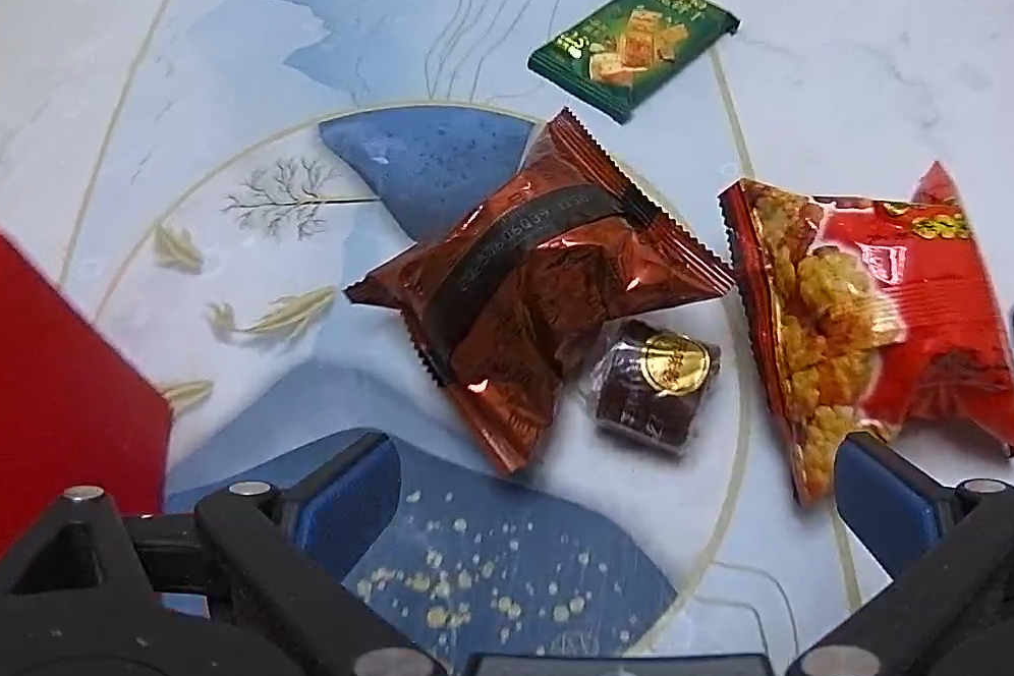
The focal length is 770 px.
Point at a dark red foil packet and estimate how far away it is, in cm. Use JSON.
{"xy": [504, 305], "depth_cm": 20.3}
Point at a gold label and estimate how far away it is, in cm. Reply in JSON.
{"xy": [674, 365], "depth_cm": 21.8}
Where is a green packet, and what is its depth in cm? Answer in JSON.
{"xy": [617, 58], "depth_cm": 31.1}
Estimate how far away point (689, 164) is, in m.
0.296
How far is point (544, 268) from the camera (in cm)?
20.3
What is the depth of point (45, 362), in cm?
15.5
